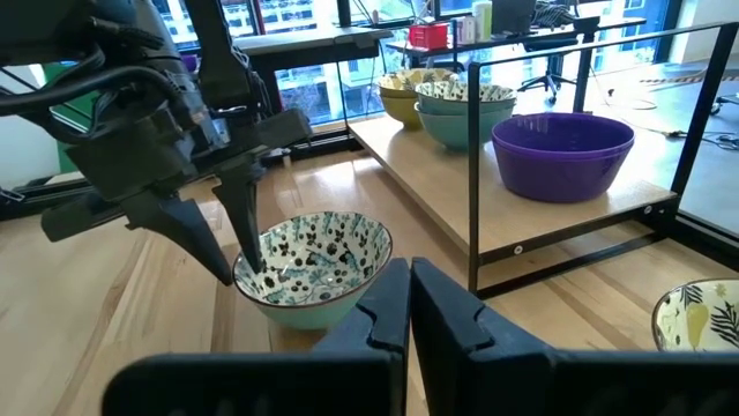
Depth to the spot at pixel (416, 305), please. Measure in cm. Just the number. 8.7
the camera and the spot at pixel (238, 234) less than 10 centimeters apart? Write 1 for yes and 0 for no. 0
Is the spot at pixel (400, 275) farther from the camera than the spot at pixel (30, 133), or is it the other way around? spot at pixel (30, 133)
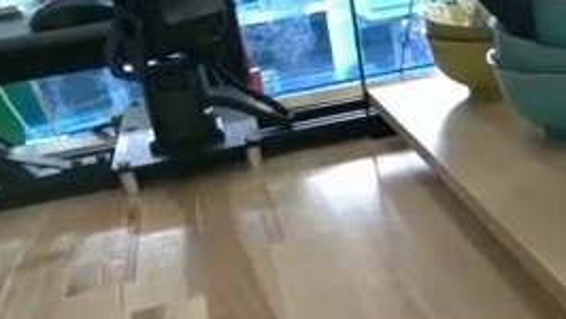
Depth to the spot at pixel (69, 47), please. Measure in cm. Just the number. 102.4
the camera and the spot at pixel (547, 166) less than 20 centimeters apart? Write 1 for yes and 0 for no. 0
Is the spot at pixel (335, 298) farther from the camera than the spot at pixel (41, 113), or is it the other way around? spot at pixel (41, 113)
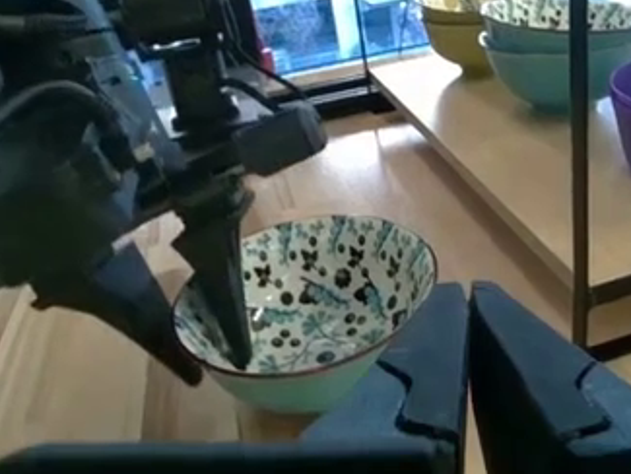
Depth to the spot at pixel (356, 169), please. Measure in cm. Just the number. 51.6
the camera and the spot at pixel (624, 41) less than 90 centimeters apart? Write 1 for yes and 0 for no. 1
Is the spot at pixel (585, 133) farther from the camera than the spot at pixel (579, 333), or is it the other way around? spot at pixel (579, 333)
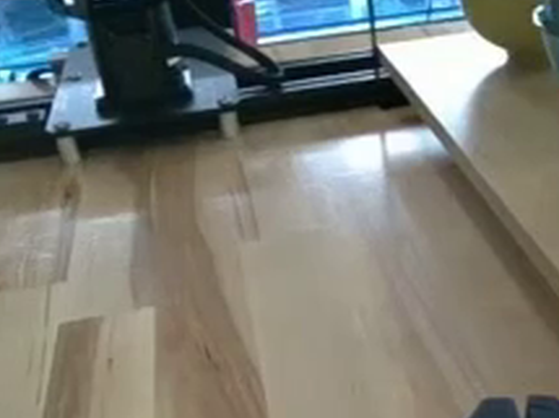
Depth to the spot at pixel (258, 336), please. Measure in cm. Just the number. 38.4
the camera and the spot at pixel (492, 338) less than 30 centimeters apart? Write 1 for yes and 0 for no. 0
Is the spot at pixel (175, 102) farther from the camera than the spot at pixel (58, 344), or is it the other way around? spot at pixel (175, 102)
